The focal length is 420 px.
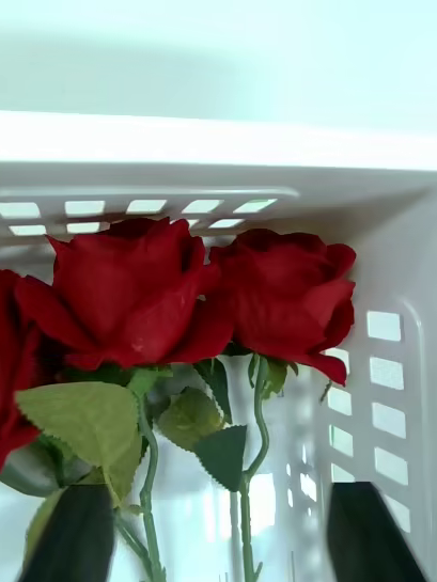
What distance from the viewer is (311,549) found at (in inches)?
11.02

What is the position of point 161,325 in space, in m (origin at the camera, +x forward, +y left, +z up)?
(0.163, 0.022, -0.013)

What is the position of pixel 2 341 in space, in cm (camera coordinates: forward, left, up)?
(15.8, 8.2, -1.9)

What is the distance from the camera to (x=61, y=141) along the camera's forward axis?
0.390 feet

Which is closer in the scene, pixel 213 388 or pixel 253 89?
pixel 213 388

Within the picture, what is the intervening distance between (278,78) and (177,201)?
6.06 inches

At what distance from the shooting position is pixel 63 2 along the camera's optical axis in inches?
8.88

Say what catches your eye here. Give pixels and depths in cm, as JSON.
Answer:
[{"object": "roses", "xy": [140, 287], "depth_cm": 16.3}]

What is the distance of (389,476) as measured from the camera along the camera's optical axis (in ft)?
0.739

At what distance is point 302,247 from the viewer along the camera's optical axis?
20.2 cm

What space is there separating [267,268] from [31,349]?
103mm

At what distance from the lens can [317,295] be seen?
188 millimetres

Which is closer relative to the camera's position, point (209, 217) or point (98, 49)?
point (209, 217)

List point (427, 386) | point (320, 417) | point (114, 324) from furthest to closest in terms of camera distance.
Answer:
point (320, 417) > point (427, 386) > point (114, 324)

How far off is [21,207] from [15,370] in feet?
0.203

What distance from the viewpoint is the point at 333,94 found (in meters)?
0.285

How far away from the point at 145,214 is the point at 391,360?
0.469ft

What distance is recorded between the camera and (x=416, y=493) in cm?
20.9
